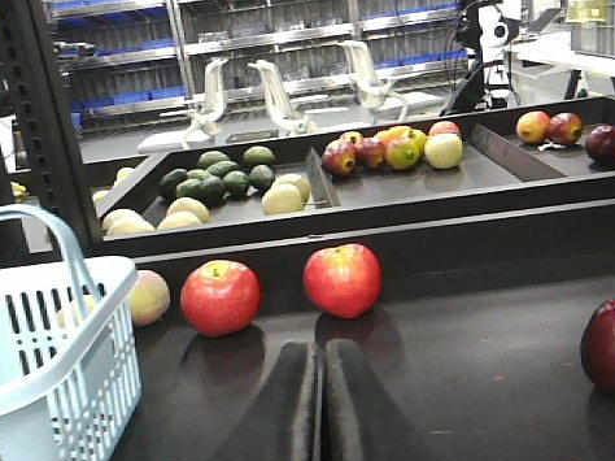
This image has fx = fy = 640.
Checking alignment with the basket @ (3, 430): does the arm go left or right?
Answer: Left.
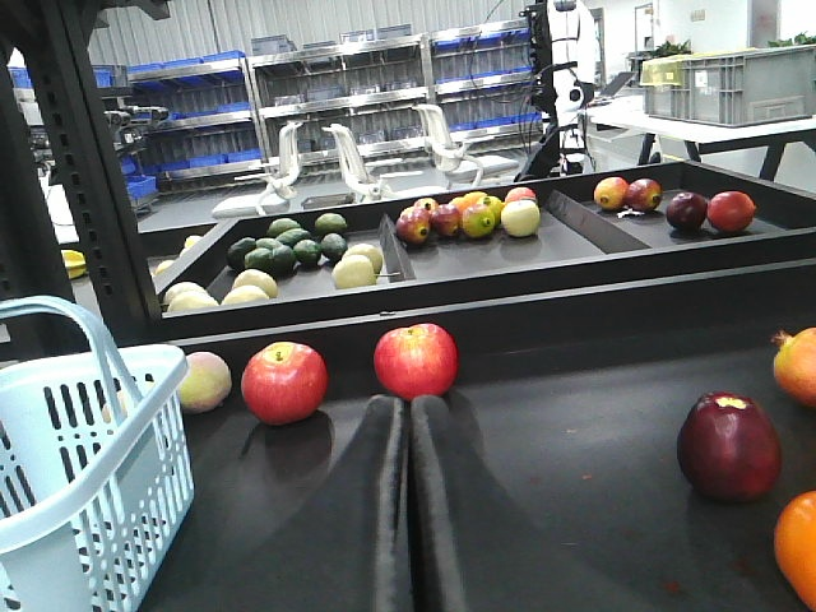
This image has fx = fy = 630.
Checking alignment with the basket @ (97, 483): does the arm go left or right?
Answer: Left.
